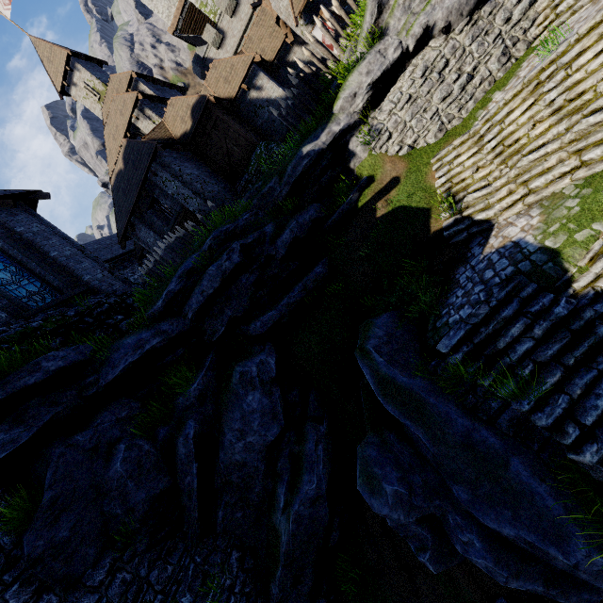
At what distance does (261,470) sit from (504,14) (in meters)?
15.9

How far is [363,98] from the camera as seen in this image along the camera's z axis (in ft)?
37.0

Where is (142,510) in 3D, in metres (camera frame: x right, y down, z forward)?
(-3.90, 5.13, 7.41)

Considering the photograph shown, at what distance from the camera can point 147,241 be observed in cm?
1916

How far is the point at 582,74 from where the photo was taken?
6590mm

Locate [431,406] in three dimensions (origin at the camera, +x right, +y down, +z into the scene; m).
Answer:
(2.53, 2.06, 5.90)

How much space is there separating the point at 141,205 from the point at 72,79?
68.4ft

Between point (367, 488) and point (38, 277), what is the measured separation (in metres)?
13.2

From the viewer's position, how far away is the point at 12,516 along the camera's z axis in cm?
668

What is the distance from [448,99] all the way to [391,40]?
2.95 meters

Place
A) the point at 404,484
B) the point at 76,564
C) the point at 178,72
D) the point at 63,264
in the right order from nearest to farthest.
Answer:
the point at 404,484 → the point at 76,564 → the point at 63,264 → the point at 178,72

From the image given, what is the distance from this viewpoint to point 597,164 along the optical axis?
614 centimetres

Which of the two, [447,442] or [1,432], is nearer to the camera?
[447,442]

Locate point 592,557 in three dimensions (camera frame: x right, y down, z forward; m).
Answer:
(3.95, 3.48, 4.10)

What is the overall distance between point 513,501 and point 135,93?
28169 millimetres

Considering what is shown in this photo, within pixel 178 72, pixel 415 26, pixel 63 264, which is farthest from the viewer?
pixel 178 72

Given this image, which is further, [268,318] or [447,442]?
[268,318]

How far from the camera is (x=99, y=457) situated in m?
7.62

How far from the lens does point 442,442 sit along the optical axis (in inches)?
220

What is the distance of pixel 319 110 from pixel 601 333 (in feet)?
42.5

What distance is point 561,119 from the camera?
6.97 m

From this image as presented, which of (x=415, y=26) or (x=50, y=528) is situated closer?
(x=50, y=528)

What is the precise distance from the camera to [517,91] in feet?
26.8
